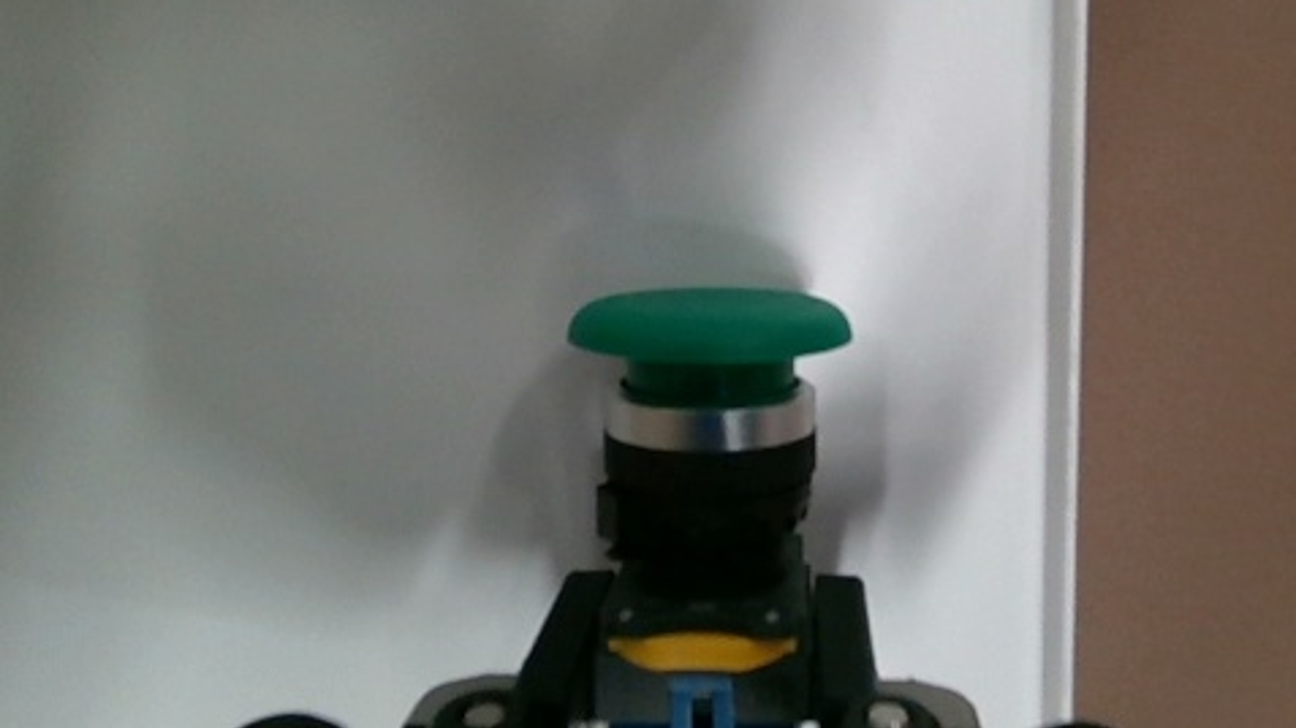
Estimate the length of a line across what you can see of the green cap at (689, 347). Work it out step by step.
Real size ≈ 3.4 cm
Endpoints: (585, 347), (832, 347)
Size in pixels = 832 - 585 = 247 px
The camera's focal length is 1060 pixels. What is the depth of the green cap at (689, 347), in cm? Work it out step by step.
Depth = focal length * real size / size in pixels = 1060 * 3.4 / 247 = 14.6 cm
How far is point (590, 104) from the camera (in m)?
0.169
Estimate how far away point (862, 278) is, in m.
0.180
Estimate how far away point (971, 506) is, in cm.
18.8
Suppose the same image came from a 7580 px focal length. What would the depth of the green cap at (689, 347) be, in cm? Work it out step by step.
Depth = focal length * real size / size in pixels = 7580 * 3.4 / 247 = 104.3 cm
